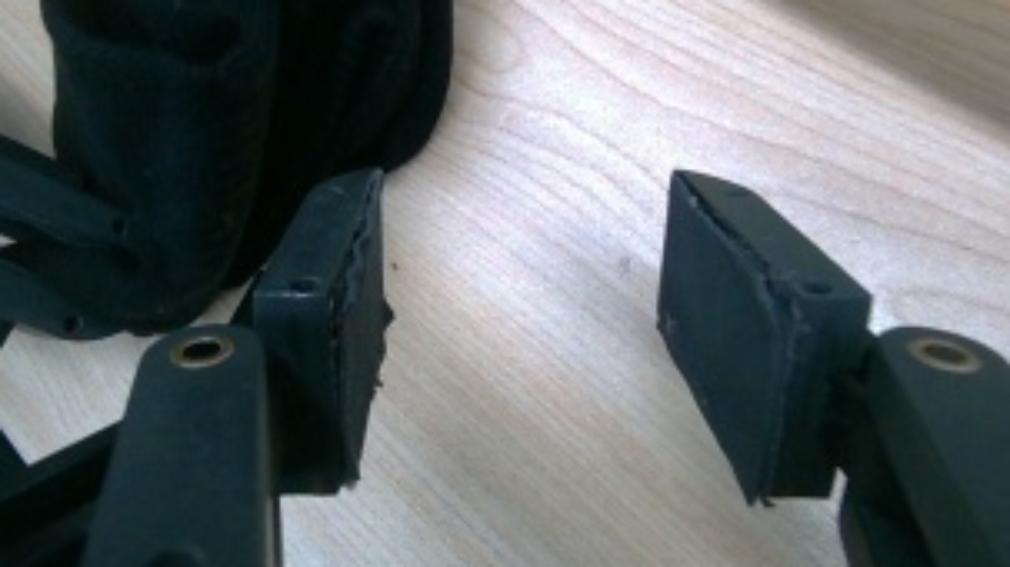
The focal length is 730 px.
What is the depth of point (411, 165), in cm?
15.2
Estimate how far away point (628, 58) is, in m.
0.15
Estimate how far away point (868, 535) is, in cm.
6.3
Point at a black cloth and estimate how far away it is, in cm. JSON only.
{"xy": [248, 5], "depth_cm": 12.4}
